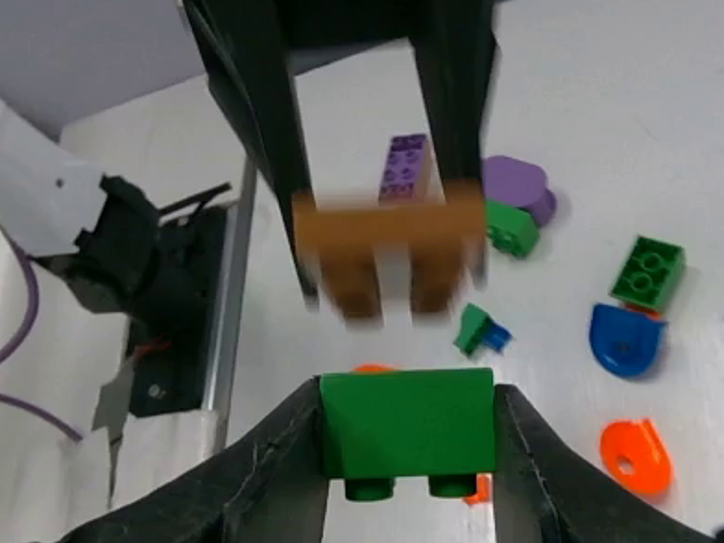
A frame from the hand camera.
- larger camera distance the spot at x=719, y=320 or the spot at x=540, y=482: The spot at x=719, y=320
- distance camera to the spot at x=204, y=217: 698 millimetres
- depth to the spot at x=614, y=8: 603 millimetres
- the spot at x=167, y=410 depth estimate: 604 millimetres
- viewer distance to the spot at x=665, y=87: 541 millimetres
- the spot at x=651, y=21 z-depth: 579 millimetres
